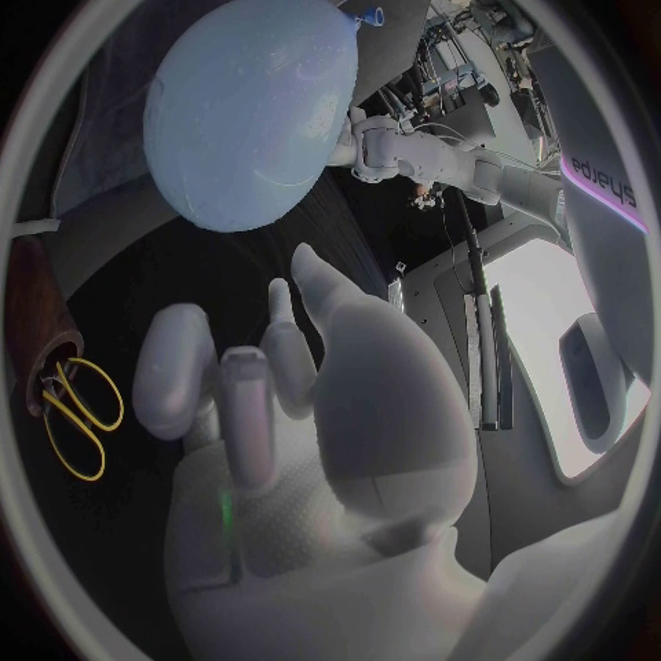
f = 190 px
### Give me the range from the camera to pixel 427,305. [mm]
2320 mm.

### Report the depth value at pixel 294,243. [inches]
46.8 in.

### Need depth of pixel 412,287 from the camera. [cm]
283.4 cm.

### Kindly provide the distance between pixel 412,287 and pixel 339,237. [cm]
158.7 cm.

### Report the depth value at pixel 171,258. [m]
0.512 m.

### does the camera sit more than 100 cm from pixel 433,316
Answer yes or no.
Yes.

